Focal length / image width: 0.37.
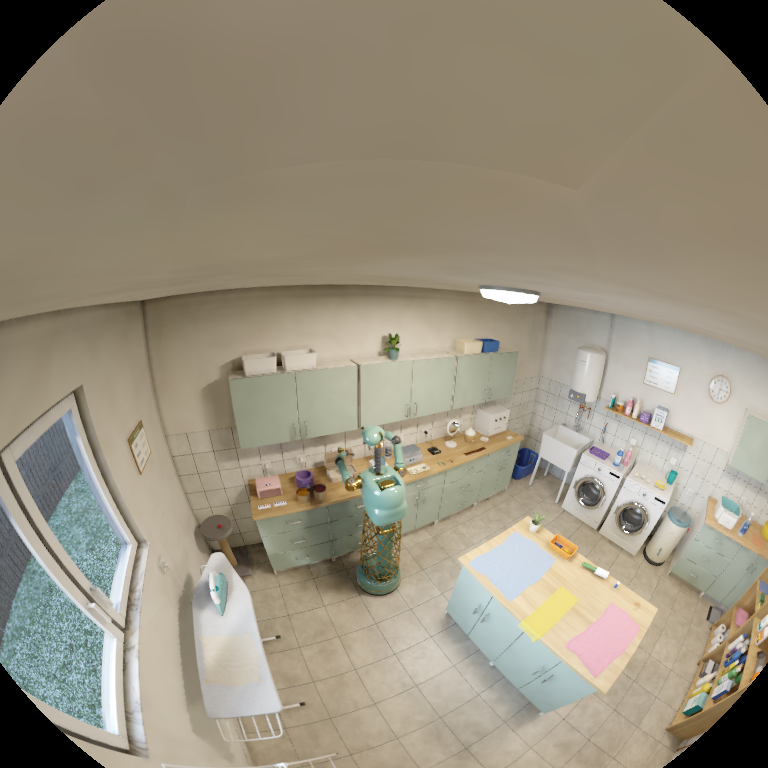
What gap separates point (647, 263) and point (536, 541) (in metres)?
2.086

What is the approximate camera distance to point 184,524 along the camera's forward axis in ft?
5.798

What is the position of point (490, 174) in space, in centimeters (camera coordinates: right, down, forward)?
(5.3, -10.5, 11.0)

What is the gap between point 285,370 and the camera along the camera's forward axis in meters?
1.996

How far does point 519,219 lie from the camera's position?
0.579ft

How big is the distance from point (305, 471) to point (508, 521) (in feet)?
7.856

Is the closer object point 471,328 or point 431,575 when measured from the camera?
point 431,575

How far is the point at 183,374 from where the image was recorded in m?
1.797

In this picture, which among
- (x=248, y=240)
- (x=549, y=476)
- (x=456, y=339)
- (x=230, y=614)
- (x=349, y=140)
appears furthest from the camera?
(x=549, y=476)

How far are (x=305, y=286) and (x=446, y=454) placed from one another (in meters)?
2.080

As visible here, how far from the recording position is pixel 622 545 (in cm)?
211.2

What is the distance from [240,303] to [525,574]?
2.702 metres

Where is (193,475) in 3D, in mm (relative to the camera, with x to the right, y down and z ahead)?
(-1658, 796, 2018)

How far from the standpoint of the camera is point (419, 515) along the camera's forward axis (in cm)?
270.7

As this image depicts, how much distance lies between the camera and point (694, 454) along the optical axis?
68.80 inches

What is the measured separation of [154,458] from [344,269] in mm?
1885

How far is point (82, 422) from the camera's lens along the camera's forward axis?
2.531 ft

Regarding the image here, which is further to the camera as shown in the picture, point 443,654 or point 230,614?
point 443,654

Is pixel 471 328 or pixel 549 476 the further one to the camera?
pixel 549 476

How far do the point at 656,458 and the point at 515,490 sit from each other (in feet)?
6.502

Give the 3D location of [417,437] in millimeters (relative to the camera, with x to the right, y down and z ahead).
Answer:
(360, 574, 3021)

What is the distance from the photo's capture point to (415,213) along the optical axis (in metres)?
0.198

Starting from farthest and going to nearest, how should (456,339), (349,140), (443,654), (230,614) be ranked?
1. (456,339)
2. (443,654)
3. (230,614)
4. (349,140)
